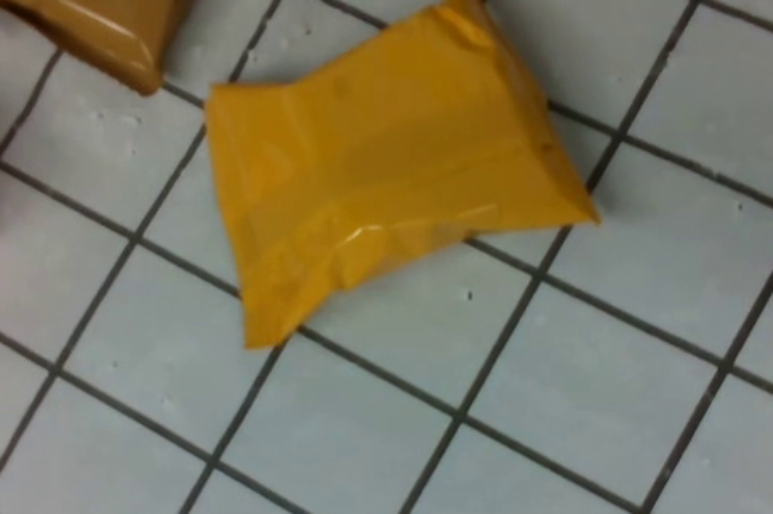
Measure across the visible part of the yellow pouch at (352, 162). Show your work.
Real size: about 8.4 cm
Edge pixels: (221, 214), (540, 90)
Size in the image = sqrt((540 - 221)^2 + (214 - 90)^2) = 342 px
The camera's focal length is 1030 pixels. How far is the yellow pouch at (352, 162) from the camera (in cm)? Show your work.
Depth = focal length * real size / size in the image = 1030 * 8.4 / 342 = 25.3 cm
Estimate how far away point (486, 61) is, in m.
0.240
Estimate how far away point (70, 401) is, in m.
0.266
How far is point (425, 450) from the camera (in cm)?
25.1
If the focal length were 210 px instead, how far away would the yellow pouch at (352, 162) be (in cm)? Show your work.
Depth = focal length * real size / size in the image = 210 * 8.4 / 342 = 5.2 cm
